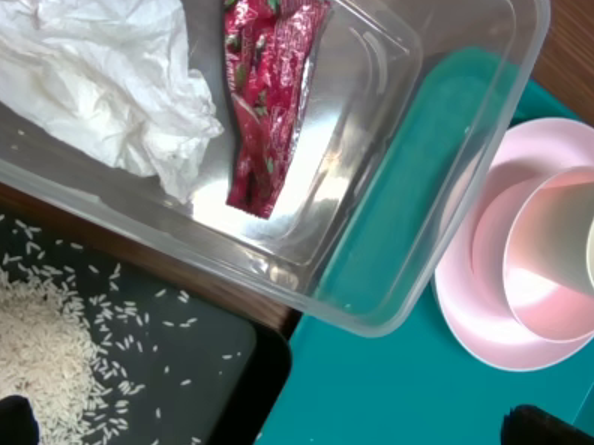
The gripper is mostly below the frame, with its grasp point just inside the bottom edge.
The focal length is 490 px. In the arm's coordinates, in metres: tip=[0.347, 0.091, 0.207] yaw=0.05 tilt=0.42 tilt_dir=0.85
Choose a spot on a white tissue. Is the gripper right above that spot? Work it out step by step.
White tissue: at (71, 45)
Spot straight below the gripper: (168, 255)
Error right in the image: about -0.046 m
Error up in the image: about 0.109 m
Image right, in the arm's axes = (cos(yaw), sin(yaw)) = (cos(0.05), sin(0.05)) = (0.999, 0.050)
Image up, in the arm's axes = (-sin(yaw), cos(yaw)) = (-0.050, 0.999)
Move = error right * image right + error up * image up = -0.046 * (0.999, 0.050) + 0.109 * (-0.050, 0.999) = (-0.051, 0.107) m
New position = tip + move = (0.347, 0.091) + (-0.051, 0.107) = (0.296, 0.198) m
Length of the move = sqrt((-0.051)^2 + 0.107^2) = 0.119 m
Lined up (within 0.02 m)? 0.119 >= 0.02, so no
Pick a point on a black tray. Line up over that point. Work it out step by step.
Black tray: at (215, 409)
Spot straight below the gripper: (168, 255)
Error right in the image: about 0.029 m
Error up in the image: about -0.107 m
Image right, in the arm's axes = (cos(yaw), sin(yaw)) = (cos(0.05), sin(0.05)) = (0.999, 0.050)
Image up, in the arm's axes = (-sin(yaw), cos(yaw)) = (-0.050, 0.999)
Move = error right * image right + error up * image up = 0.029 * (0.999, 0.050) + (-0.107) * (-0.050, 0.999) = (0.034, -0.105) m
New position = tip + move = (0.347, 0.091) + (0.034, -0.105) = (0.381, -0.014) m
Length of the move = sqrt(0.034^2 + (-0.105)^2) = 0.110 m
Lined up already (within 0.02 m)? 0.110 >= 0.02, so no
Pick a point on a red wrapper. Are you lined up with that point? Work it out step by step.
Red wrapper: at (275, 15)
Spot straight below the gripper: (168, 255)
Error right in the image: about 0.056 m
Error up in the image: about 0.131 m
Image right, in the arm's axes = (cos(yaw), sin(yaw)) = (cos(0.05), sin(0.05)) = (0.999, 0.050)
Image up, in the arm's axes = (-sin(yaw), cos(yaw)) = (-0.050, 0.999)
Move = error right * image right + error up * image up = 0.056 * (0.999, 0.050) + 0.131 * (-0.050, 0.999) = (0.049, 0.134) m
New position = tip + move = (0.347, 0.091) + (0.049, 0.134) = (0.396, 0.225) m
Length of the move = sqrt(0.049^2 + 0.134^2) = 0.143 m
Lined up (within 0.02 m)? 0.143 >= 0.02, so no
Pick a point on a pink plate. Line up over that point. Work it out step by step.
Pink plate: at (548, 146)
Spot straight below the gripper: (168, 255)
Error right in the image: about 0.270 m
Error up in the image: about 0.071 m
Image right, in the arm's axes = (cos(yaw), sin(yaw)) = (cos(0.05), sin(0.05)) = (0.999, 0.050)
Image up, in the arm's axes = (-sin(yaw), cos(yaw)) = (-0.050, 0.999)
Move = error right * image right + error up * image up = 0.270 * (0.999, 0.050) + 0.071 * (-0.050, 0.999) = (0.266, 0.084) m
New position = tip + move = (0.347, 0.091) + (0.266, 0.084) = (0.613, 0.175) m
Length of the move = sqrt(0.266^2 + 0.084^2) = 0.279 m
Lined up already (within 0.02 m)? 0.279 >= 0.02, so no
